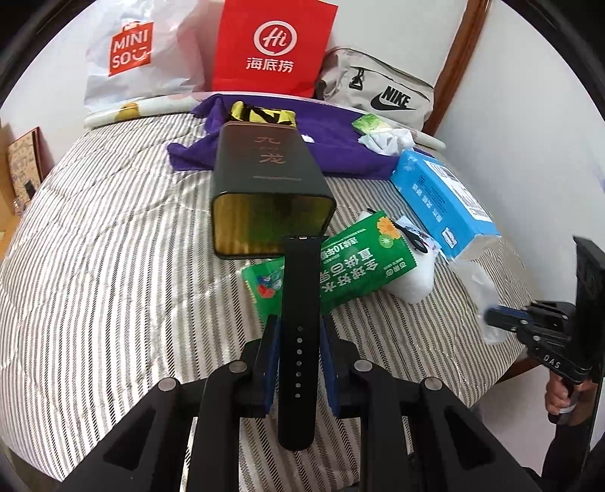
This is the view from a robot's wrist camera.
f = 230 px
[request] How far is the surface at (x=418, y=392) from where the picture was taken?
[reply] 6.7 cm
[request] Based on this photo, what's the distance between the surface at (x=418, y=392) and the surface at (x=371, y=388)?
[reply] 2.0 cm
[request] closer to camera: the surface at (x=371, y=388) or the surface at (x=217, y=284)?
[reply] the surface at (x=371, y=388)
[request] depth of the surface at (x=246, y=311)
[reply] 15.1 cm
